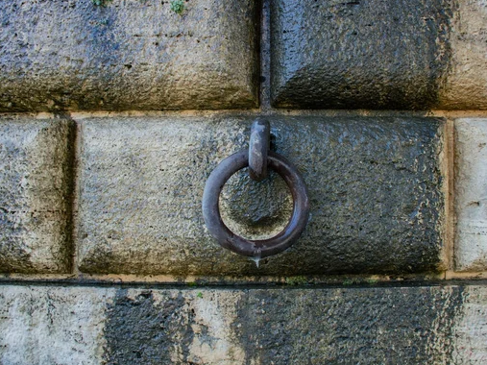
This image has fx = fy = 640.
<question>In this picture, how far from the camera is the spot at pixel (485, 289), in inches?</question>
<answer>The spot at pixel (485, 289) sits about 45.7 in away.</answer>
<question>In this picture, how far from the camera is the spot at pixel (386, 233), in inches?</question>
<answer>The spot at pixel (386, 233) sits about 45.2 in away.</answer>
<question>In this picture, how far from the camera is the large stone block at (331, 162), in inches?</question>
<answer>The large stone block at (331, 162) sits about 45.1 in away.</answer>
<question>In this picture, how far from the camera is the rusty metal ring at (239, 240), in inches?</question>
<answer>The rusty metal ring at (239, 240) sits about 41.1 in away.</answer>
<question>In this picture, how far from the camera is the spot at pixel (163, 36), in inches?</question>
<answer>The spot at pixel (163, 36) sits about 45.2 in away.</answer>
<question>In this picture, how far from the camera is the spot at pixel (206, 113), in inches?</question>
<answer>The spot at pixel (206, 113) sits about 46.3 in away.</answer>
